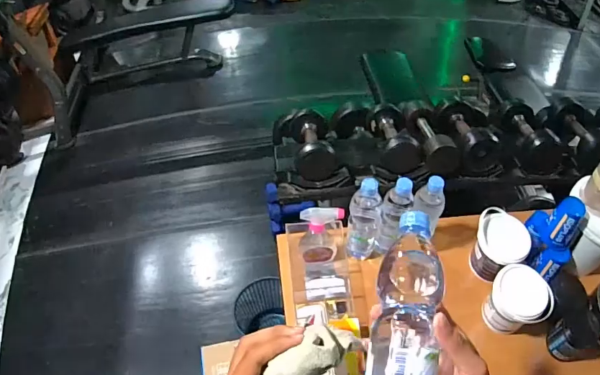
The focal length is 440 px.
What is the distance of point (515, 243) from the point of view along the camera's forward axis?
0.910m

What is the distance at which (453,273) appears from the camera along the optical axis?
1046mm

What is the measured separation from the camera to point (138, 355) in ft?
5.510

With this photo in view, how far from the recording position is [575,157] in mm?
1143

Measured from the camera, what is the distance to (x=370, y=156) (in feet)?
3.691

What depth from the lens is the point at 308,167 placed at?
3.498 feet

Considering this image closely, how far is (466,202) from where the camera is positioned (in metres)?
1.867

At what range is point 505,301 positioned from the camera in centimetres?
82.3
